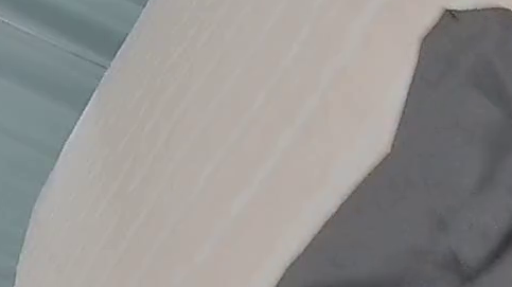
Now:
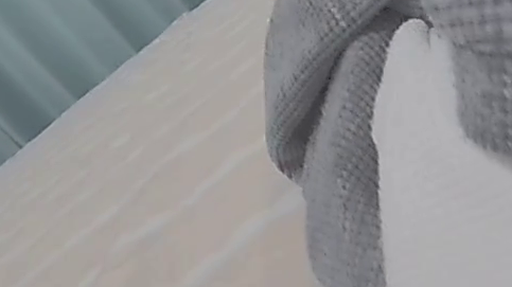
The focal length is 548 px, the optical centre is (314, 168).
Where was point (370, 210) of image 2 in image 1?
out of view
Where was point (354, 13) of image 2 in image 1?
out of view
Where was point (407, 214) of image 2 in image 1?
out of view
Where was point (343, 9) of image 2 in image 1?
out of view
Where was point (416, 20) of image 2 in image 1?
out of view
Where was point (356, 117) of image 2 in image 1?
out of view
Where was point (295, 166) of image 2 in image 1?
out of view
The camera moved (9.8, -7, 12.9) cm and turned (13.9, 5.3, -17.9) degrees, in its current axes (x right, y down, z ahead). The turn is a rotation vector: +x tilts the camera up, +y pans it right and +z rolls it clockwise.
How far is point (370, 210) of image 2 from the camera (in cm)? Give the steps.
In image 1: out of view, so can't triangulate
Estimated depth ~ 14.4 cm
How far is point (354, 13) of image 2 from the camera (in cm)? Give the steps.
In image 1: out of view, so can't triangulate
Estimated depth ~ 17.0 cm
